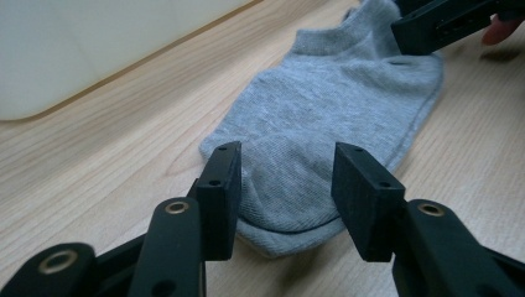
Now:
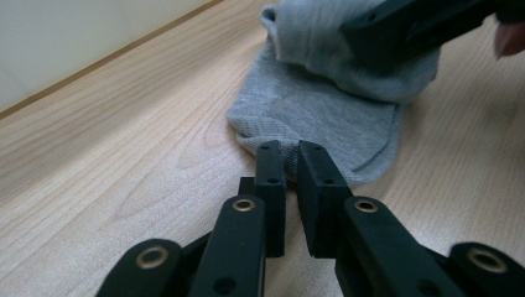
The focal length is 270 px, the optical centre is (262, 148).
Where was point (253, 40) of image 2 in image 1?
[282, 37]
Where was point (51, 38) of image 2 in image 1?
[119, 33]
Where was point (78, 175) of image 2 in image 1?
[136, 141]
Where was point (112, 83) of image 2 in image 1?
[162, 72]
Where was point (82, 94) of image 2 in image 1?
[138, 80]
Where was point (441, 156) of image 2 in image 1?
[456, 135]
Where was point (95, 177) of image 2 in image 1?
[150, 143]
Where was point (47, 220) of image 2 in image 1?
[114, 174]
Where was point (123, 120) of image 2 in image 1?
[171, 100]
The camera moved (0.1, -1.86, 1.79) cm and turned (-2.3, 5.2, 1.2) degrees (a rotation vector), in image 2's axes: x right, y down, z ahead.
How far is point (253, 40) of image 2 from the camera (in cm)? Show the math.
Same point in image 1: (282, 37)
Lens distortion: small
Without the rotation = (282, 37) rotated by (2.3, -5.2, -1.2) degrees = (255, 24)
Shift in y = 24 - 40 = -16 px
Pixels from centre = 24 - 148 = -124 px
Depth = (focal length × move down - pixels from centre × move ahead) / shift = (270 × (-1.86) - (-124) × 1.79) / (-16) = (-502.2 - (-221.96)) / (-16) = -280.24 / (-16) = 17.5 cm
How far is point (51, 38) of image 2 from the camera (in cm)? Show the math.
Same point in image 1: (119, 33)
Lens distortion: small
Without the rotation = (119, 33) rotated by (2.3, -5.2, -1.2) degrees = (80, 17)
Shift in x = 80 - 51 = 29 px
Pixels from centre = 80 - 262 = -182 px
Depth = (focal length × move right - pixels from centre × move ahead) / shift = (270 × 0.1 - (-182) × 1.79) / 29 = (27 - (-325.78)) / 29 = 352.78 / 29 = 12.2 cm
